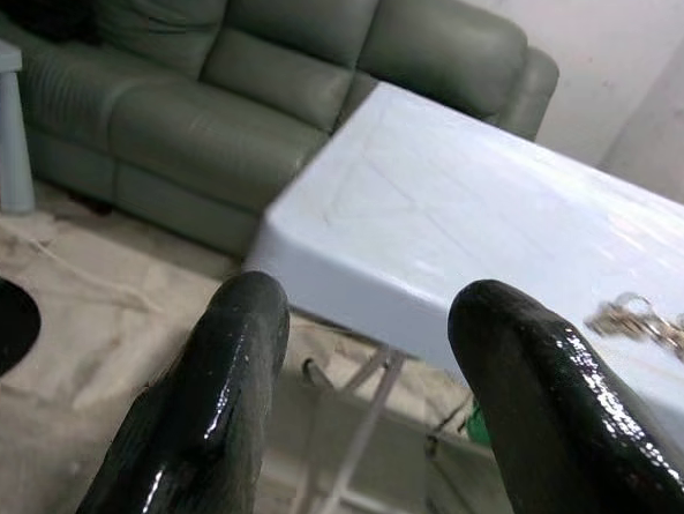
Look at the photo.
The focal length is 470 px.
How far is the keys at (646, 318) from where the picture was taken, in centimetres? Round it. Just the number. 37
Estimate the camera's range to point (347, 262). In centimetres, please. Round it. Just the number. 27
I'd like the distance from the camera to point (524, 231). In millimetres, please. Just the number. 456
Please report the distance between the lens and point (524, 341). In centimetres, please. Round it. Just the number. 7
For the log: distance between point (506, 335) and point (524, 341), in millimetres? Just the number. 6
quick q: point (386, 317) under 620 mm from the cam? Yep
